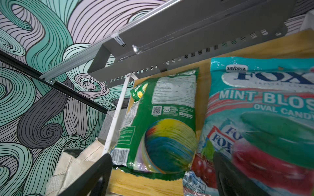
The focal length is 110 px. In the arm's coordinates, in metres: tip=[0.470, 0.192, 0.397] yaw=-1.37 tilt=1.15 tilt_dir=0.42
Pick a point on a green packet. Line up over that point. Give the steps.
Green packet: pixel (166, 119)
Going straight down, the gripper lands at: (166, 161)
Offset right in the picture ≈ 0.002 m
Offset up in the picture ≈ 0.040 m
Picture right, in the arm's axes = (cos(yaw), sin(yaw)) = (cos(-1.37), sin(-1.37)) = (0.199, -0.980)
Picture up, in the arm's axes = (-sin(yaw), cos(yaw)) = (0.980, 0.199)
Move = offset right × picture right + offset up × picture up = 0.002 × (0.199, -0.980) + 0.040 × (0.980, 0.199) = (0.040, 0.006) m
Target = tip + move = (0.470, 0.192) + (0.040, 0.006) = (0.510, 0.198) m
Length of the move = √(0.040² + 0.006²) = 0.040 m
Lined up to begin with (within 0.02 m)? 0.040 ≥ 0.02, so no
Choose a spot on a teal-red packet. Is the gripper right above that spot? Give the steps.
Teal-red packet: pixel (263, 102)
Going straight down, the gripper lands at: (166, 161)
Offset right in the picture ≈ 0.093 m
Offset up in the picture ≈ 0.038 m
Picture right, in the arm's axes = (cos(yaw), sin(yaw)) = (cos(-1.37), sin(-1.37)) = (0.199, -0.980)
Picture up, in the arm's axes = (-sin(yaw), cos(yaw)) = (0.980, 0.199)
Move = offset right × picture right + offset up × picture up = 0.093 × (0.199, -0.980) + 0.038 × (0.980, 0.199) = (0.056, -0.084) m
Target = tip + move = (0.470, 0.192) + (0.056, -0.084) = (0.526, 0.108) m
Length of the move = √(0.056² + (-0.084)²) = 0.101 m
Lined up (within 0.02 m)? 0.101 ≥ 0.02, so no
